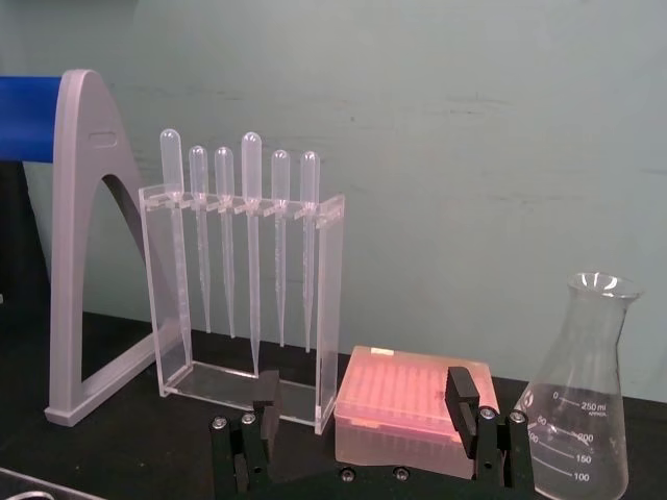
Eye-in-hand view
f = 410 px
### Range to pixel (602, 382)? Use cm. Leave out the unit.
26.0

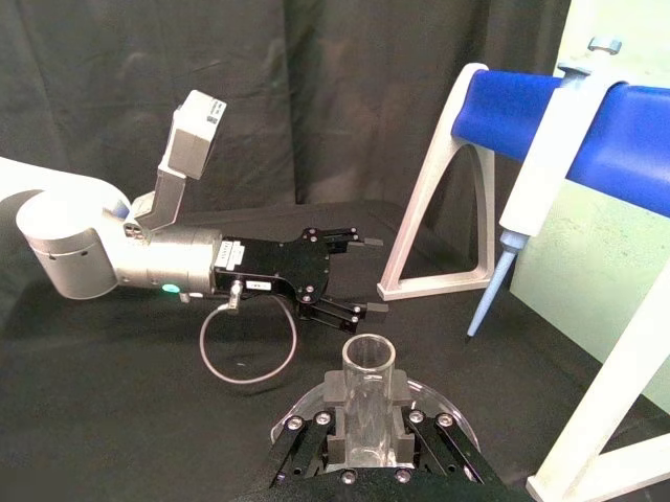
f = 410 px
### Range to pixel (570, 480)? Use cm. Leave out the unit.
27.2

